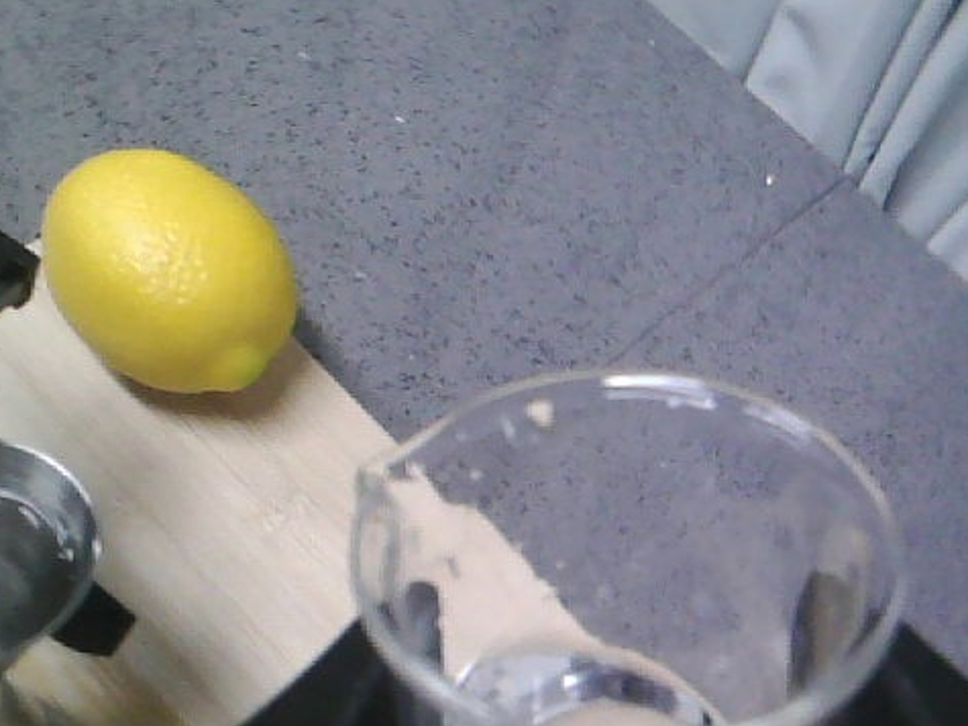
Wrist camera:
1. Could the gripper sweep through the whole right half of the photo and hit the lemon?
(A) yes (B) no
(B) no
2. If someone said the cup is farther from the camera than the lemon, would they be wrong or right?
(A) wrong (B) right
(A) wrong
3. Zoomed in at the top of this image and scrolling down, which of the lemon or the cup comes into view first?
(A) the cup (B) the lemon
(B) the lemon
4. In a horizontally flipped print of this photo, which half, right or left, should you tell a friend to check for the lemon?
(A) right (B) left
(A) right
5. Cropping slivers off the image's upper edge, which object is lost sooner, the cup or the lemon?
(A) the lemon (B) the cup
(A) the lemon
